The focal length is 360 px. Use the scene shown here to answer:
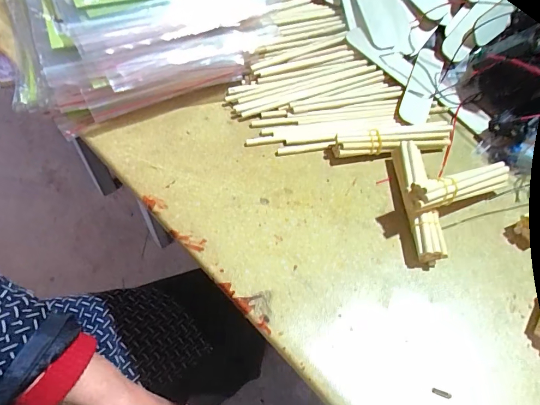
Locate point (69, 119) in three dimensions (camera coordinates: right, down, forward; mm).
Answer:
(-170, -70, 307)

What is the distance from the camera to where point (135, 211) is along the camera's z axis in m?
1.037

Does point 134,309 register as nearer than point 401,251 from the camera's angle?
No

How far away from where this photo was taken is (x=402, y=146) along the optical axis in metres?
0.300

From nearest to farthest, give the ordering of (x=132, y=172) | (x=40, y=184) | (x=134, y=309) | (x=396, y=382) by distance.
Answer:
(x=396, y=382)
(x=132, y=172)
(x=134, y=309)
(x=40, y=184)

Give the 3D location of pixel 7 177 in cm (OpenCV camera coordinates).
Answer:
(-82.5, -8.0, 113.9)

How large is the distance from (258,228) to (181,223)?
0.056 meters

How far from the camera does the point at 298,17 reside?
1.239 ft

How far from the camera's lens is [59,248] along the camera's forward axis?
1.034 m

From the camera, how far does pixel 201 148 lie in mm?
308

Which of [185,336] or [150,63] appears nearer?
[150,63]

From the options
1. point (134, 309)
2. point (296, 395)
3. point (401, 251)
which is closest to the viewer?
point (401, 251)

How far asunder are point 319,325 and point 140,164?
18.5 centimetres

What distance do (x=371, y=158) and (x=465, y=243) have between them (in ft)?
0.323

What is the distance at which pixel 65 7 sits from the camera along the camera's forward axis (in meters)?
0.278

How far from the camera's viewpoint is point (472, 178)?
0.875 ft

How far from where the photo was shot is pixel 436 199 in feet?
0.807

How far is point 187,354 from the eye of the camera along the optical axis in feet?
1.368

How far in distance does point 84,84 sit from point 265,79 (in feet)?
0.514

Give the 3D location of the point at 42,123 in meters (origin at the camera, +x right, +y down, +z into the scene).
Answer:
(-0.741, -0.257, 1.181)

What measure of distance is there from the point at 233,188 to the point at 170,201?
49mm

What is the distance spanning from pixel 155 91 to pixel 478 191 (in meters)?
0.269
